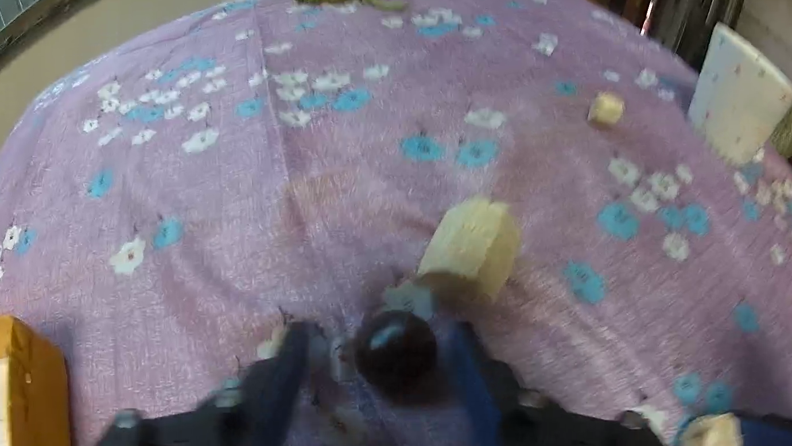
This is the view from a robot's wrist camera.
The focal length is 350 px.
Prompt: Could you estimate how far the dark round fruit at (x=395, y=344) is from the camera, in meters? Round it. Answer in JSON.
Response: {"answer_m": 0.11}

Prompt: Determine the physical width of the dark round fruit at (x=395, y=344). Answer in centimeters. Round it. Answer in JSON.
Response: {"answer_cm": 3}

